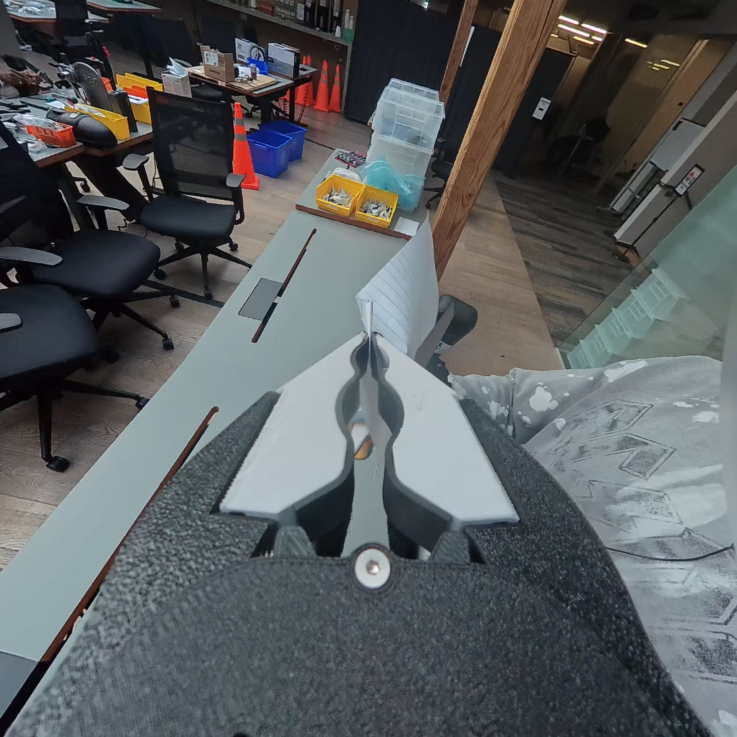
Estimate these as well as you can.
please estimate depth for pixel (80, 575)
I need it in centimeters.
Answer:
59.3
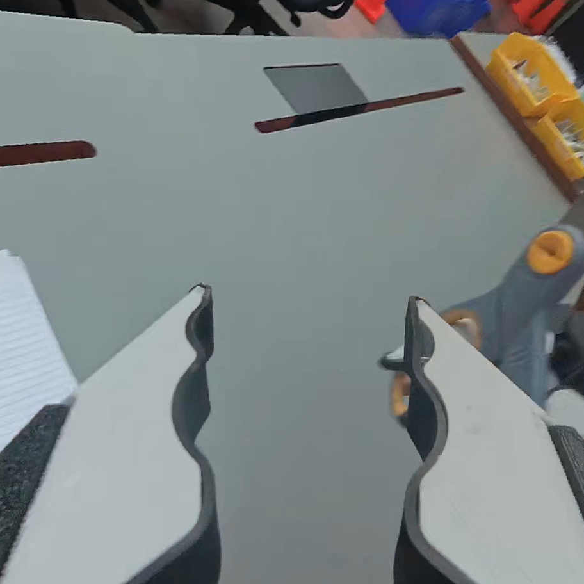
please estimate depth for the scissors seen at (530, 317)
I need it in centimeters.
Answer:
20.0
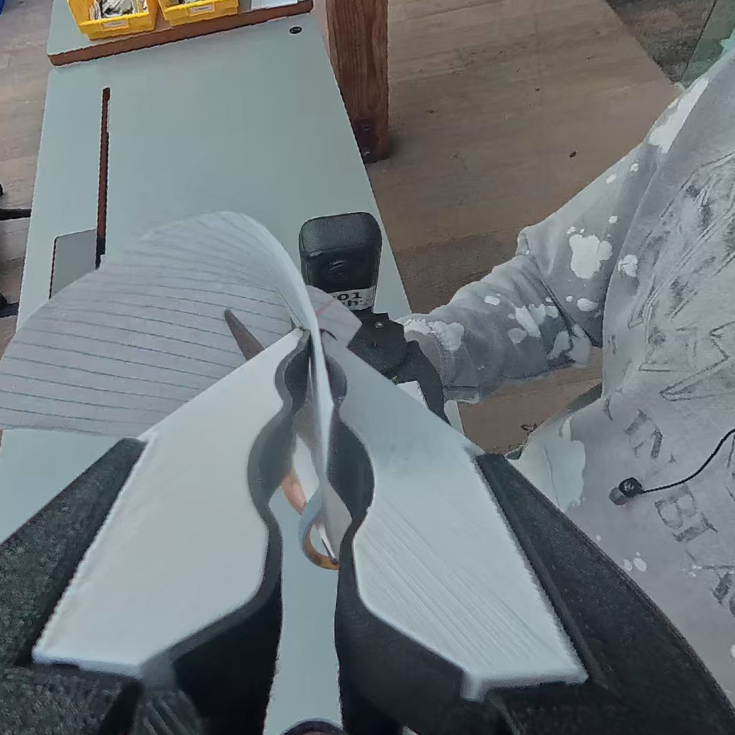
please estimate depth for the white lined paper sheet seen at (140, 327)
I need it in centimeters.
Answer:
16.3
